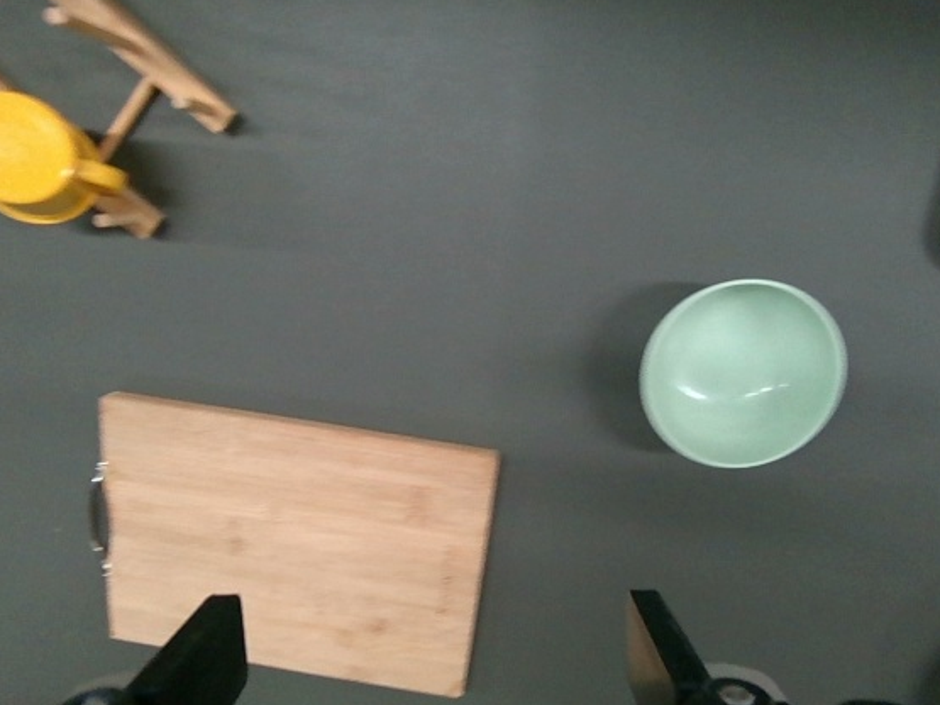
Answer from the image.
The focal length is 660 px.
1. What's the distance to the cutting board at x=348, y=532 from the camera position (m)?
Maybe 0.553 m.
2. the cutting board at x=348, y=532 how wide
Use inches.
It's about 13.0 in across.
